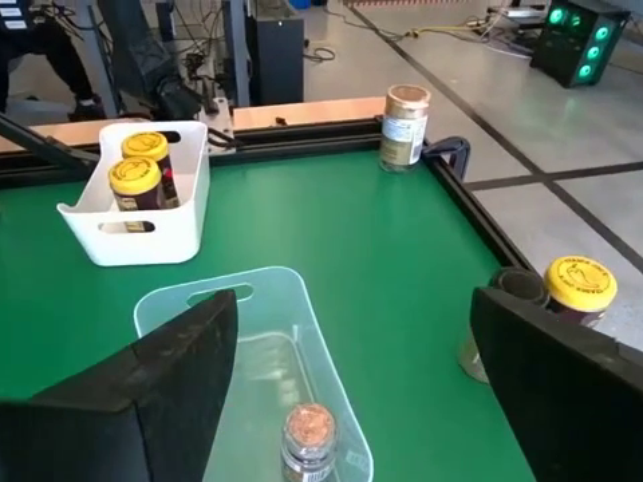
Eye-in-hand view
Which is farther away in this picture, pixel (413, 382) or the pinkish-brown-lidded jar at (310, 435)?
pixel (413, 382)
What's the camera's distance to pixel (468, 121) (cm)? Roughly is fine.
276 centimeters
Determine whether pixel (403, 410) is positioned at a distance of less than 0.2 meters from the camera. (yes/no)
no
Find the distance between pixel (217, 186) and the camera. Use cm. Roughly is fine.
62 centimeters
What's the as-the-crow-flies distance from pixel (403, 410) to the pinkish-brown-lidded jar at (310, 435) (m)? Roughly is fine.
0.11 meters
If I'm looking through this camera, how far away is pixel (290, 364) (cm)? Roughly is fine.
40 centimeters
